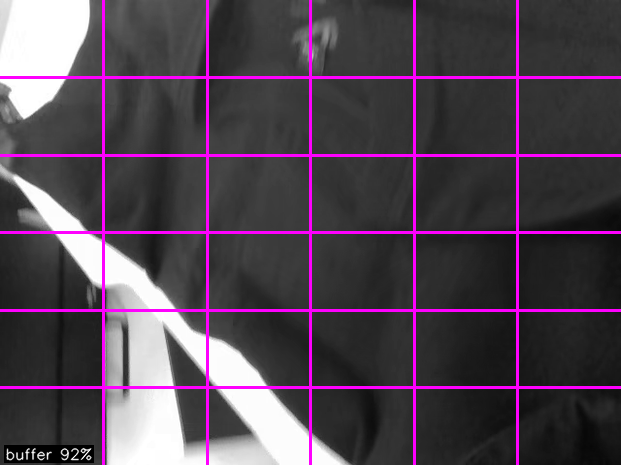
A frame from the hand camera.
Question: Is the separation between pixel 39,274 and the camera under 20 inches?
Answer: No

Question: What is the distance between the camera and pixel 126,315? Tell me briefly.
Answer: Roughly 37.7 inches from the viewpoint.

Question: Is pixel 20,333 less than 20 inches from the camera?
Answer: No

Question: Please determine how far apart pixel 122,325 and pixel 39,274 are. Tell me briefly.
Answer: About 5.9 inches.

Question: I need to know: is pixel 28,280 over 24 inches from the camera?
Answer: Yes

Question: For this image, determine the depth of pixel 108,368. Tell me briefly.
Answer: Roughly 38.3 inches from the viewpoint.

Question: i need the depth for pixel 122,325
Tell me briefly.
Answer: Somewhere near 37.8 inches.

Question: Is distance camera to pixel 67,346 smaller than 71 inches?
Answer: Yes

